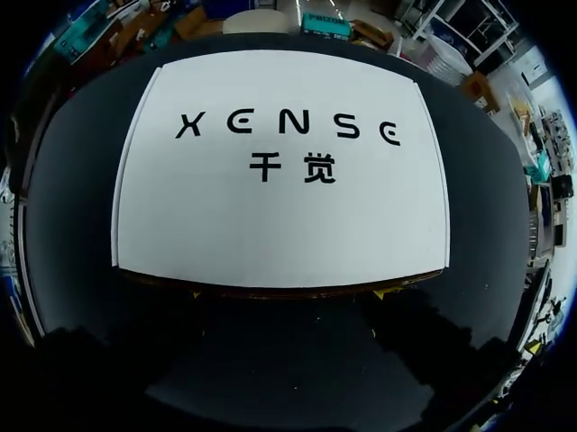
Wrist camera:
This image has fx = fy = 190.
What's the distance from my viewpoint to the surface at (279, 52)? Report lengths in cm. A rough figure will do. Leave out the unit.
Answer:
8
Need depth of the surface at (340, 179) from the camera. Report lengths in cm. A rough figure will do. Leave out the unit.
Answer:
8
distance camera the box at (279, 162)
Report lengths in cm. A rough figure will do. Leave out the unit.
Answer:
7
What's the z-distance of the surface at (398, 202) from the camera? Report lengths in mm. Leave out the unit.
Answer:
77
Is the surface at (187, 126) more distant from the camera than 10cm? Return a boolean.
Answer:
false
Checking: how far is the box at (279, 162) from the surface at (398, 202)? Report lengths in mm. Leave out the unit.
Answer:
56
